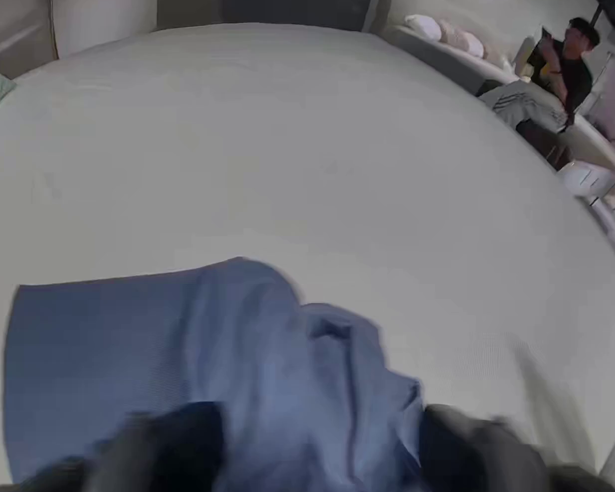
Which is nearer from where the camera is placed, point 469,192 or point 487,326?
point 487,326

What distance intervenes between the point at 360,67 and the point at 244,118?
0.428 m

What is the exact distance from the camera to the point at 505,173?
39.7 cm

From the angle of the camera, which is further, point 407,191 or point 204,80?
point 204,80

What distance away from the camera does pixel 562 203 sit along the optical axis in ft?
1.346

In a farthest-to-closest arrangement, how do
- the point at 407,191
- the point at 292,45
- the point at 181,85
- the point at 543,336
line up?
the point at 292,45 → the point at 181,85 → the point at 407,191 → the point at 543,336

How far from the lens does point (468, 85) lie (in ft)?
5.060

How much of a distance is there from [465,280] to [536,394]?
0.412 ft

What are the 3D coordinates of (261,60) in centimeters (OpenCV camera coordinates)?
(-10.3, -40.2, 52.8)

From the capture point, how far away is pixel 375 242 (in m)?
0.238

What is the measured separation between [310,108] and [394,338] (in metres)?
0.339

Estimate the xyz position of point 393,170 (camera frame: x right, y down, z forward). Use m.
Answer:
(0.099, -0.090, 0.316)

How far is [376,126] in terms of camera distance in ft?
1.258

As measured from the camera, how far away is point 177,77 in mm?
431

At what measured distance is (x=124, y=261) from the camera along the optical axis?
189 millimetres

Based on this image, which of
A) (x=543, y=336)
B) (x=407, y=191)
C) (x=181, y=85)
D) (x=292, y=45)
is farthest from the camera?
(x=292, y=45)

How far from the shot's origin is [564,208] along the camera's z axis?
400 millimetres

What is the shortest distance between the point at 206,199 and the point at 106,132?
0.217 metres

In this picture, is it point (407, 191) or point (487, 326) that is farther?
point (407, 191)

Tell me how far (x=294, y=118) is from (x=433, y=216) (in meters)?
0.220

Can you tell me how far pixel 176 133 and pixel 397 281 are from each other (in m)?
0.293

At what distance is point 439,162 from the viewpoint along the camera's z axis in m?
0.355

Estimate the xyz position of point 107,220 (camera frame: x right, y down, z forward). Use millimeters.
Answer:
(-175, -27, 211)
